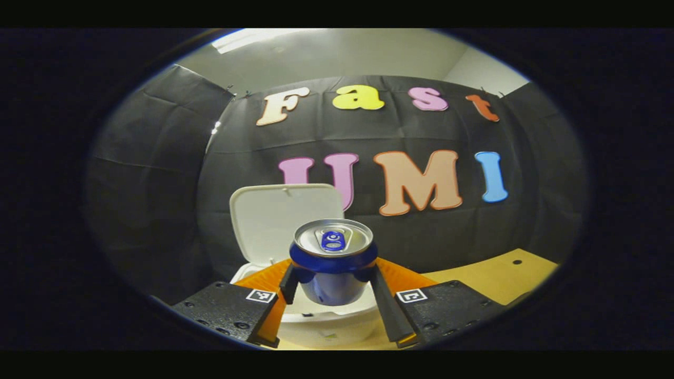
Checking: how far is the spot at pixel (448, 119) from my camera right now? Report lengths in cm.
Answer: approx. 54.1 centimeters
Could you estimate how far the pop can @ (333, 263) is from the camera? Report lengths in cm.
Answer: approx. 10.0 centimeters
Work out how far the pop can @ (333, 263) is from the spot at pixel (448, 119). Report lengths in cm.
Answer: approx. 77.7 centimeters
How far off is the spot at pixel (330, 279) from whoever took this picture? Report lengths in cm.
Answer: approx. 10.0 centimeters
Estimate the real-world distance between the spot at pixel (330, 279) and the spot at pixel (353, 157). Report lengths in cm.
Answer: approx. 54.4 centimeters
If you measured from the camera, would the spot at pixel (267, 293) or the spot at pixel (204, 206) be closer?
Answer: the spot at pixel (267, 293)
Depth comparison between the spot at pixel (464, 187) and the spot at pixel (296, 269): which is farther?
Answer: the spot at pixel (464, 187)
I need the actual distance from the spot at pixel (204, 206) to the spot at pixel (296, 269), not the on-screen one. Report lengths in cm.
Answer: approx. 83.0 centimeters
